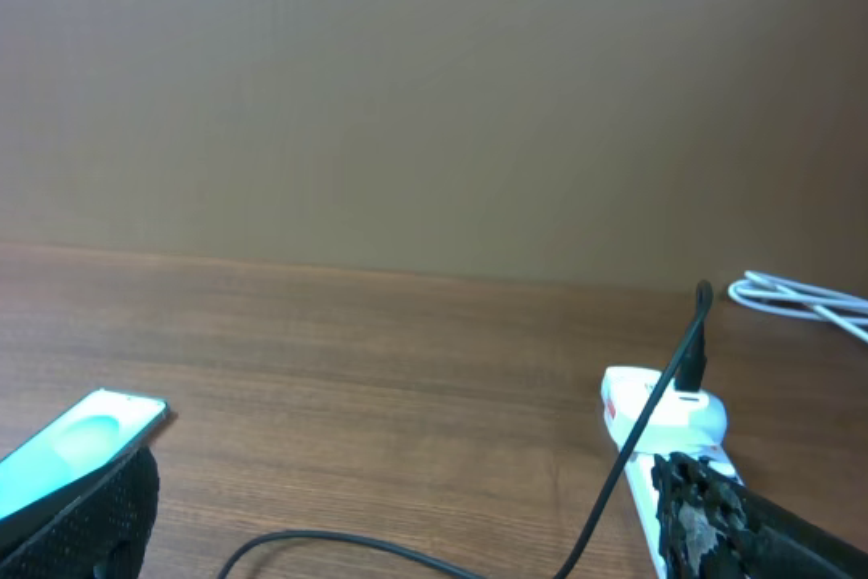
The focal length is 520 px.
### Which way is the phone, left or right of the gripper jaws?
Left, judging by the image.

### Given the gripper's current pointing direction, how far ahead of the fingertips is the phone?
Still 21.4 centimeters.

